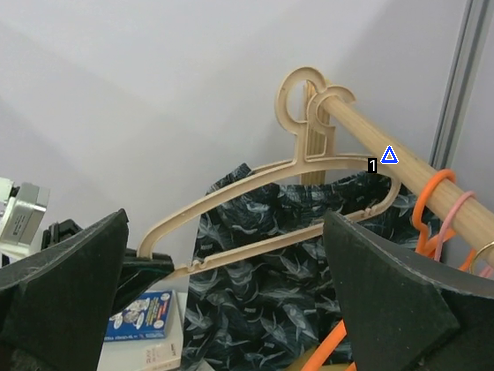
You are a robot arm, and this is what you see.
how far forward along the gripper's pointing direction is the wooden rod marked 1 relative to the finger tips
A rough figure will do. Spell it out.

Seventeen centimetres

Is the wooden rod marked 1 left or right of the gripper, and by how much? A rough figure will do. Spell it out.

Right: seventeen centimetres

